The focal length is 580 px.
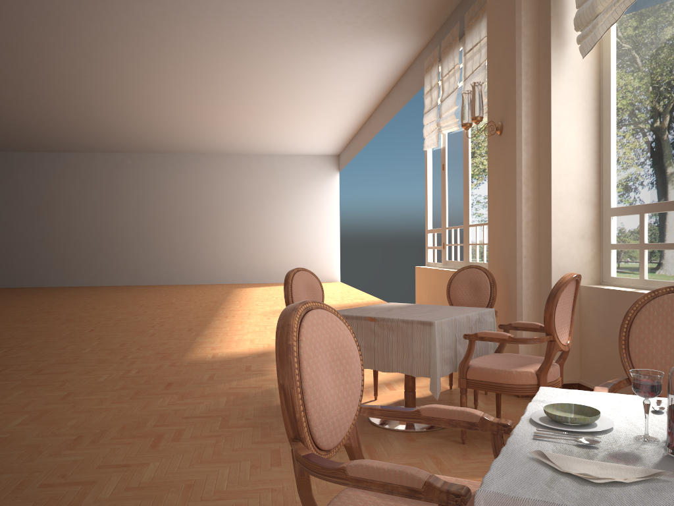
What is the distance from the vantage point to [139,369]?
524 centimetres

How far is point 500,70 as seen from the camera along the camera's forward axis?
14.3ft

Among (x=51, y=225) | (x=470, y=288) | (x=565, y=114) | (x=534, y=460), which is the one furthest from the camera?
(x=51, y=225)

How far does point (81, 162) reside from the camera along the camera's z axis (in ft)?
57.3

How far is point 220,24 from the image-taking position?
762cm

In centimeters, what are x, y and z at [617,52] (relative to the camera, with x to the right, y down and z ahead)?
(181, -134, 377)

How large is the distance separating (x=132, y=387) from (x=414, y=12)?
5548 millimetres

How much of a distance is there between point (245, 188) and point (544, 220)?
14808mm

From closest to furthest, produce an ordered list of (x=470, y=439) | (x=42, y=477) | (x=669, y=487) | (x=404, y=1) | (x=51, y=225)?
1. (x=669, y=487)
2. (x=42, y=477)
3. (x=470, y=439)
4. (x=404, y=1)
5. (x=51, y=225)

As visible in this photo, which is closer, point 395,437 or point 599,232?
point 395,437

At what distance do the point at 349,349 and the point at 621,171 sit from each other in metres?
2.91

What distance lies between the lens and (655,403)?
4.71 ft

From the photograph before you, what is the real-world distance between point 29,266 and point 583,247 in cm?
1719

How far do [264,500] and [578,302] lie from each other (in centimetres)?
255

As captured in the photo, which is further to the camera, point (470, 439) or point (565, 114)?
point (565, 114)

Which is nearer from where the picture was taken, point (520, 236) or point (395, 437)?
point (395, 437)

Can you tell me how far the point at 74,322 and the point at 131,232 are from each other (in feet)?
30.9

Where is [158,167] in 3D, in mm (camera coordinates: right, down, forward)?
(-5428, -2805, 17727)

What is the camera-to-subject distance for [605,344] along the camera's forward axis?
367 cm

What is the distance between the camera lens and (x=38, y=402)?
13.5 ft

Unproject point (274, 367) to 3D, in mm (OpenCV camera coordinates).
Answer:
(-564, 967, 5237)

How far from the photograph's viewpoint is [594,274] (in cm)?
397

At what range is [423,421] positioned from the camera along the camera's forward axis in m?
1.64
